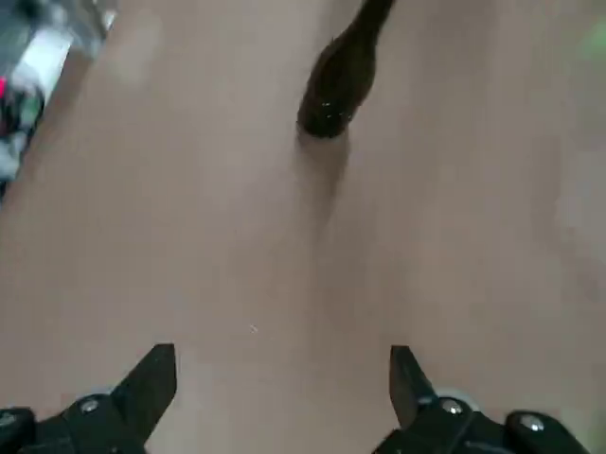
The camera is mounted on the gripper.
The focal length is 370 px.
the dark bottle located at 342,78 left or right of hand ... right
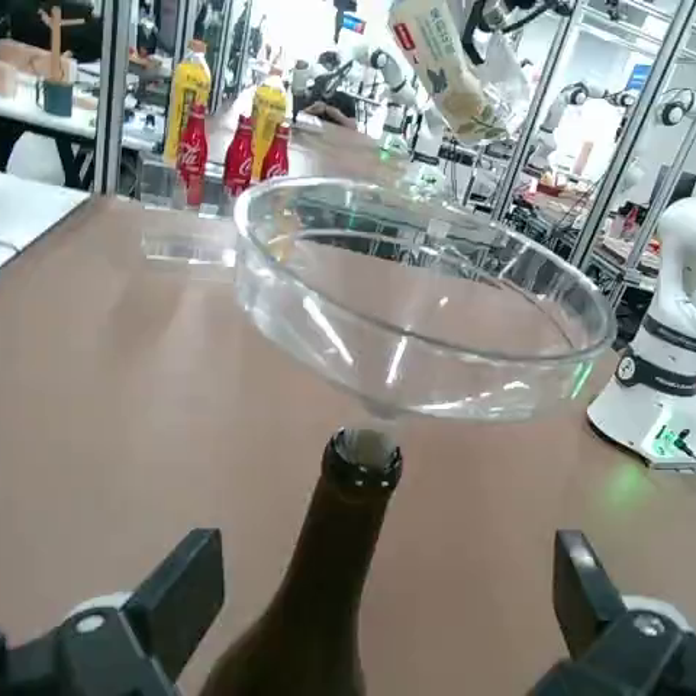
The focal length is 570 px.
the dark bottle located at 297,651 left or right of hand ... left
